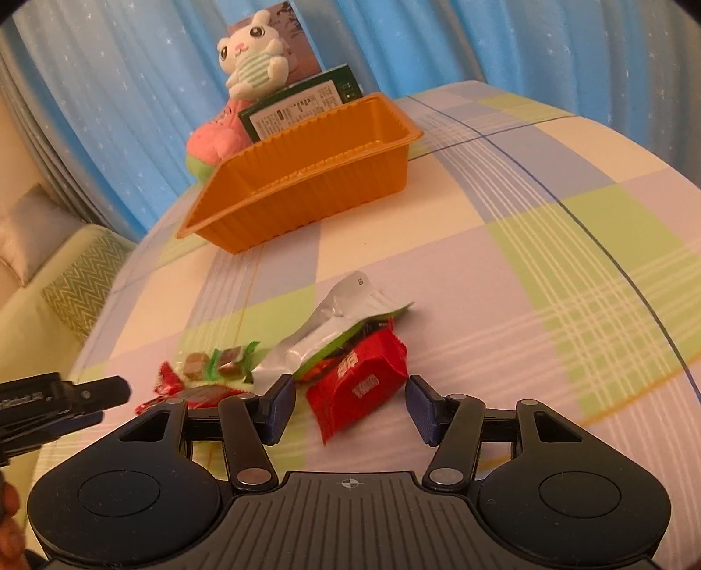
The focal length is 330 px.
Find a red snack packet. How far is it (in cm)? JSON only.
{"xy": [366, 379], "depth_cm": 15.7}
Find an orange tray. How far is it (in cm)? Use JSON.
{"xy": [356, 165], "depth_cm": 28.3}
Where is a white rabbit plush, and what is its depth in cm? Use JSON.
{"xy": [254, 62], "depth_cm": 43.2}
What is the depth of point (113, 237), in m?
1.112
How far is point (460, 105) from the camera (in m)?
0.465
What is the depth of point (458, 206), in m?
0.272
